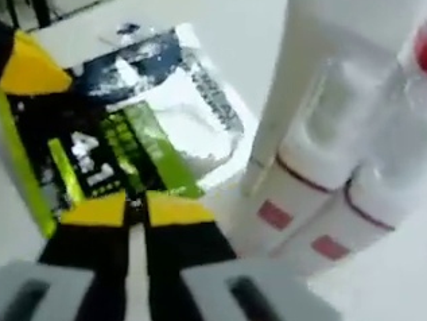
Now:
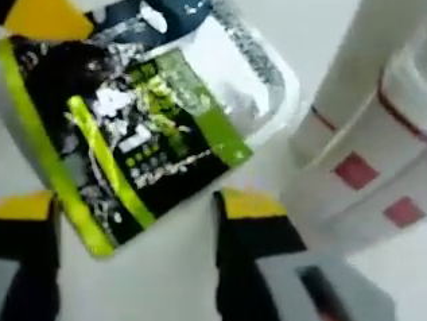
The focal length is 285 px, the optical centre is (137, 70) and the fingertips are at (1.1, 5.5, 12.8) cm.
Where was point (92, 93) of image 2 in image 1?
[68, 136]
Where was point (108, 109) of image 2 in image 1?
[80, 150]
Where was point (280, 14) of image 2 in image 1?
[241, 60]
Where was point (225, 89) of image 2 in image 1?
[184, 136]
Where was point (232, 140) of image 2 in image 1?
[186, 181]
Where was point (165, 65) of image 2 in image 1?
[131, 114]
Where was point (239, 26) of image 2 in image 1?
[205, 77]
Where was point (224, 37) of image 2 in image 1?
[191, 87]
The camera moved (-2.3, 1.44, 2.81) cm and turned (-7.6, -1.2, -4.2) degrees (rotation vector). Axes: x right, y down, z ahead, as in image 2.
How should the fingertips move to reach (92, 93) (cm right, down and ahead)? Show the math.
In image 1: (68, 136)
Lens distortion: too large to triangulate
Estimated depth ≈ 13.6 cm
Right of the camera = (x − centre x) × depth / focal length = (92 − 137) × 13.6 / 285 = -2.1 cm
Down from the camera = (y − centre y) × depth / focal length = (93 − 70) × 13.6 / 285 = 1.1 cm
From the fingertips = (right, down, depth) − fingertips = (-2.1, 1.1, 13.6) − (1.1, 5.5, 12.8) = (-3.2, -4.4, 0.8) cm
Between the fingers? no
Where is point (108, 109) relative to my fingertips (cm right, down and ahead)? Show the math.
In image 1: (80, 150)
Lens distortion: too large to triangulate
Estimated depth ≈ 13.4 cm
Right of the camera = (x − centre x) × depth / focal length = (108 − 137) × 13.4 / 285 = -1.4 cm
Down from the camera = (y − centre y) × depth / focal length = (109 − 70) × 13.4 / 285 = 1.8 cm
From the fingertips = (right, down, depth) − fingertips = (-1.4, 1.8, 13.4) − (1.1, 5.5, 12.8) = (-2.5, -3.7, 0.6) cm
Between the fingers? no
